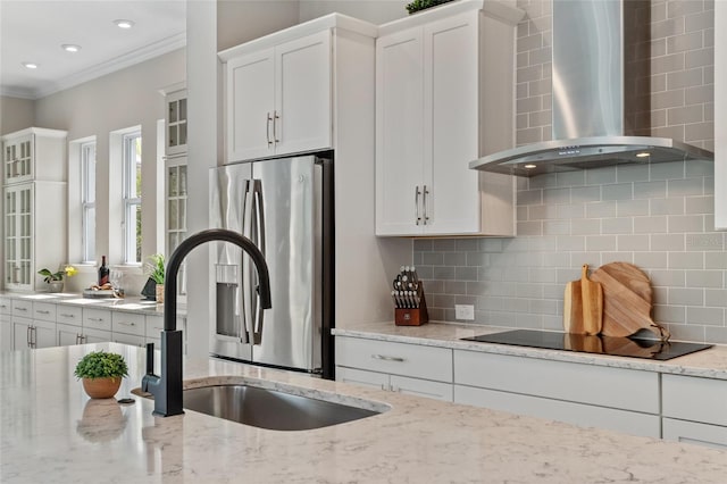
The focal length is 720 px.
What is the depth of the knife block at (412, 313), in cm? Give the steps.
Opposite edges: (394, 311), (427, 311)
Physical size ≈ 17.1 cm
Size in pixels = 427 − 394 = 33 px
Depth = focal length × physical size ÷ size in pixels = 720 × 17.1 ÷ 33 = 373.1 cm
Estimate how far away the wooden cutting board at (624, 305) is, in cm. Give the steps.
Opposite edges: (592, 270), (668, 337)
Physical size ≈ 43.5 cm
Size in pixels = √((668 − 592)² + (337 − 270)²) = 101 px
Depth = focal length × physical size ÷ size in pixels = 720 × 43.5 ÷ 101 = 310.1 cm
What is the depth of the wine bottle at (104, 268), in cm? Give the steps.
Opposite edges: (103, 255), (103, 285)
Physical size ≈ 28.7 cm
Size in pixels = 285 − 255 = 30 px
Depth = focal length × physical size ÷ size in pixels = 720 × 28.7 ÷ 30 = 688.8 cm
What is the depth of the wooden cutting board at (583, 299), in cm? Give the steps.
Opposite edges: (585, 264), (583, 334)
Physical size ≈ 31.5 cm
Size in pixels = √((585 − 583)² + (334 − 264)²) = 70 px
Depth = focal length × physical size ÷ size in pixels = 720 × 31.5 ÷ 70 = 324.0 cm
